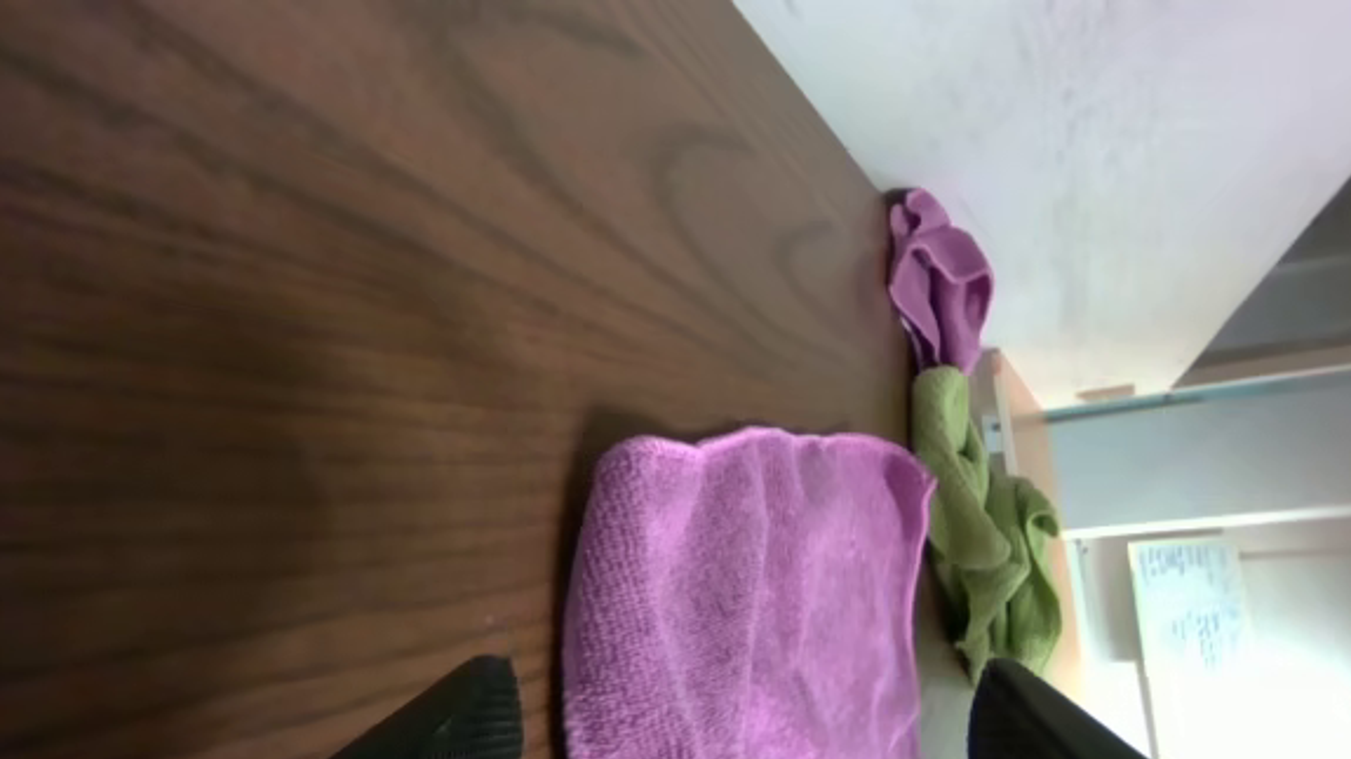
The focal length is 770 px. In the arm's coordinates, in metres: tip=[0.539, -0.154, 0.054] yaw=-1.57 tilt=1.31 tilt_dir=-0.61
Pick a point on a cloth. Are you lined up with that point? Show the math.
Cloth: at (741, 694)
Going straight down, the gripper lands at: (370, 708)
Gap right in the image: about 0.107 m
Gap up in the image: about 0.013 m
Image right, in the arm's axes = (cos(yaw), sin(yaw)) = (cos(-1.57), sin(-1.57)) = (0.001, -1.000)
Image up, in the arm's axes = (-sin(yaw), cos(yaw)) = (1.000, 0.001)
Move = gap right * image right + gap up * image up = 0.107 * (0.001, -1.000) + 0.013 * (1.000, 0.001) = (0.013, -0.107) m
Goal = tip + move = (0.539, -0.154) + (0.013, -0.107) = (0.552, -0.261) m
Distance to move = sqrt(0.013^2 + (-0.107)^2) = 0.108 m
Lined up (within 0.02 m)? 0.108 >= 0.02, so no
